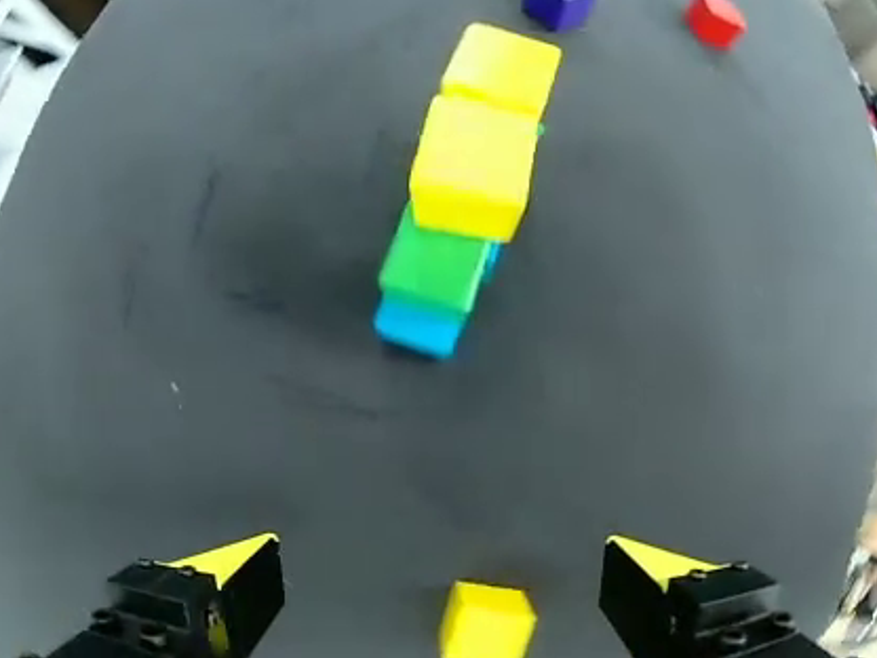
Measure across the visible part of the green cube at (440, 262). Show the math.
True size: about 2.9 cm
Edge pixels: (391, 249), (481, 274)
Size in pixels = sqrt((481 - 391)^2 + (274 - 249)^2) = 93 px
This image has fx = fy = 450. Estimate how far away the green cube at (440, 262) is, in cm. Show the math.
Distance from the camera = focal length * true size / size in pixels = 450 * 2.9 / 93 = 14.0 cm
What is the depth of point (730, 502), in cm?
19.2
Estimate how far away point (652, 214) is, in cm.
19.5
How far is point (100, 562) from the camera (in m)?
0.18
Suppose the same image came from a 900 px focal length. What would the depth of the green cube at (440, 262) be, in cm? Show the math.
Distance from the camera = focal length * true size / size in pixels = 900 * 2.9 / 93 = 28.1 cm
